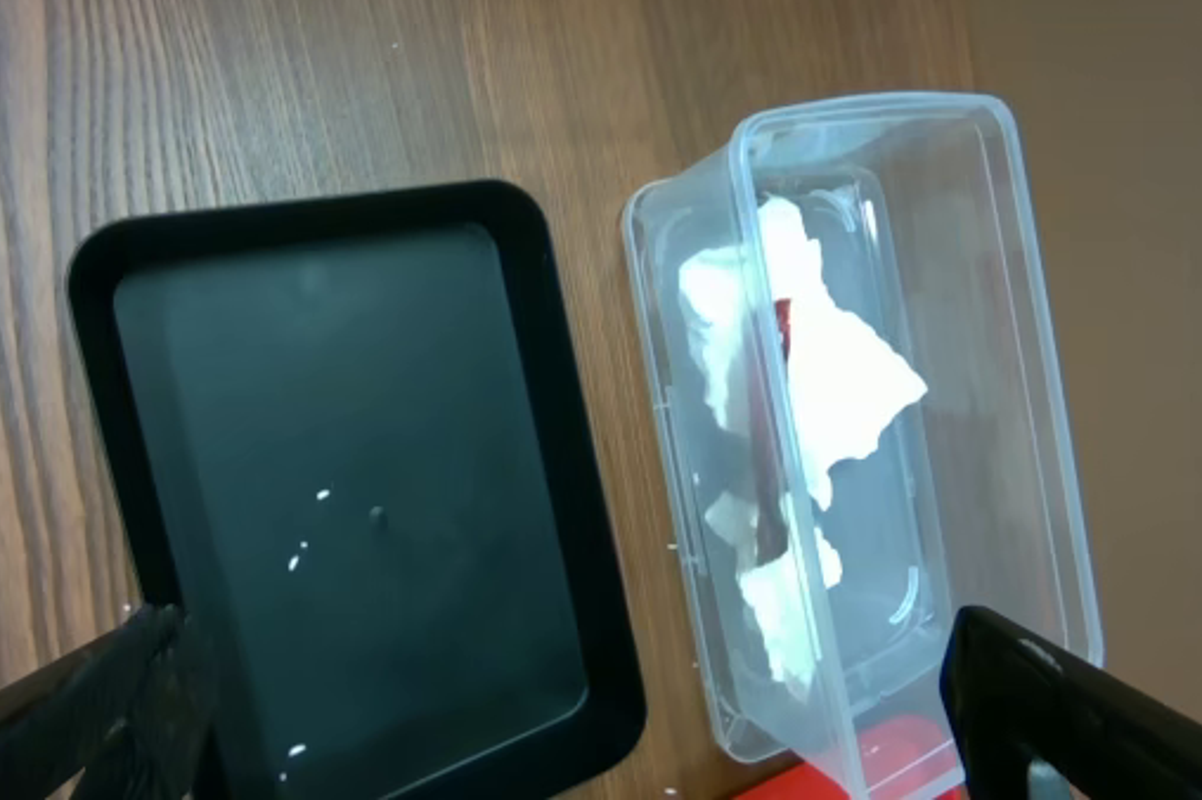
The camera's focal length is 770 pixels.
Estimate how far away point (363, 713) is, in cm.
33.9
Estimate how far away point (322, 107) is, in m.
0.345
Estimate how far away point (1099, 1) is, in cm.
46.4
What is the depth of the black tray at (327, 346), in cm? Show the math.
Physical size ≈ 19.8 cm
Opposite edges: (134, 551), (592, 454)
Size in pixels = √((592 - 134)² + (551 - 454)²) = 468 px
Distance from the camera = focal length · physical size / size in pixels = 770 · 19.8 / 468 = 32.6 cm
